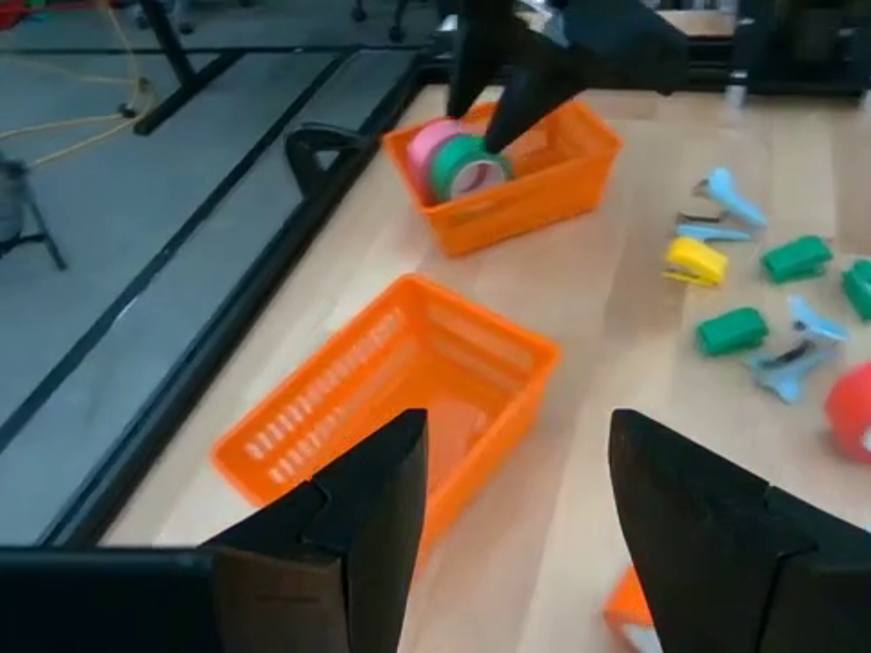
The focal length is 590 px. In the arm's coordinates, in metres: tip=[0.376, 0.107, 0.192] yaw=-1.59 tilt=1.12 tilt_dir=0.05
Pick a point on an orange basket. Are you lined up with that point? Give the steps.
Orange basket: pixel (427, 354)
Where the gripper would land if lowered straight down: below the picture
Error right in the picture ≈ -0.059 m
Error up in the picture ≈ 0.190 m
Picture right, in the arm's axes = (cos(yaw), sin(yaw)) = (cos(-1.59), sin(-1.59)) = (-0.019, -1.000)
Picture up, in the arm's axes = (-sin(yaw), cos(yaw)) = (1.000, -0.019)
Move = error right × picture right + error up × picture up = -0.059 × (-0.019, -1.000) + 0.190 × (1.000, -0.019) = (0.191, 0.055) m
Target = tip + move = (0.376, 0.107) + (0.191, 0.055) = (0.567, 0.162) m
Length of the move = √(0.191² + 0.055²) = 0.199 m
Lined up (within 0.02 m)? 0.199 ≥ 0.02, so no
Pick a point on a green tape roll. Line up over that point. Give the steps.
Green tape roll: pixel (467, 169)
Where the gripper would land if lowered straight down: below the picture
Error right in the picture ≈ -0.026 m
Error up in the picture ≈ 0.321 m
Picture right, in the arm's axes = (cos(yaw), sin(yaw)) = (cos(-1.59), sin(-1.59)) = (-0.019, -1.000)
Picture up, in the arm's axes = (-sin(yaw), cos(yaw)) = (1.000, -0.019)
Move = error right × picture right + error up × picture up = -0.026 × (-0.019, -1.000) + 0.321 × (1.000, -0.019) = (0.321, 0.020) m
Target = tip + move = (0.376, 0.107) + (0.321, 0.020) = (0.697, 0.127) m
Length of the move = √(0.321² + 0.020²) = 0.322 m
Lined up to begin with (within 0.02 m)? 0.322 ≥ 0.02, so no
